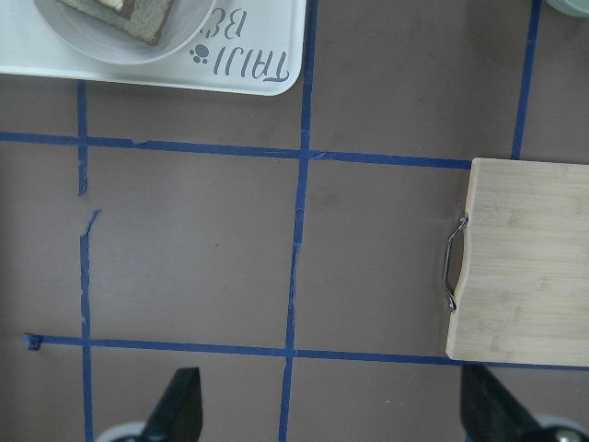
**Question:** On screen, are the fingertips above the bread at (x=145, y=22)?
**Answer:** No.

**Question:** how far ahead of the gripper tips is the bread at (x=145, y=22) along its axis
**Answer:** 289 mm.

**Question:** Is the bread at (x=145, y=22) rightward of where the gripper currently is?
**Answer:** No.

